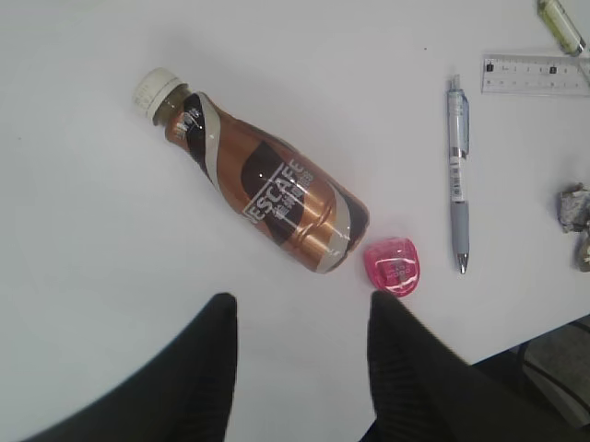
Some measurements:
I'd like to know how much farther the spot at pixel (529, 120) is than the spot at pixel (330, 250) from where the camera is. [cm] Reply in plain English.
Close to 7.5 cm.
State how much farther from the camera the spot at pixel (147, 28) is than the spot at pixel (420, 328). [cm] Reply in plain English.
21.4 cm behind.
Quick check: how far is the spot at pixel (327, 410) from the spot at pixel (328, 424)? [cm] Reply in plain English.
~1.1 cm
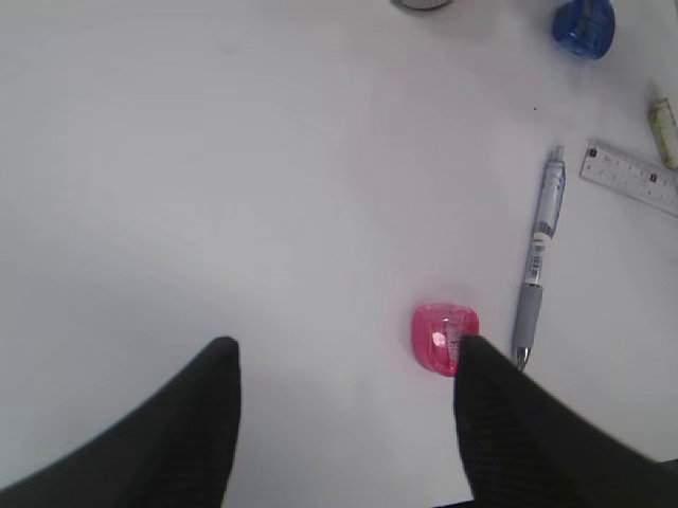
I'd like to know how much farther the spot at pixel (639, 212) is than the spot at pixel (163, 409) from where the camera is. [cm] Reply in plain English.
Close to 28.4 cm.
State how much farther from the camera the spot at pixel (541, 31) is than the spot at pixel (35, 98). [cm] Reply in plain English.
9.6 cm behind.
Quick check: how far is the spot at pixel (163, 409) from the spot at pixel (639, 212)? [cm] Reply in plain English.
~37.4 cm
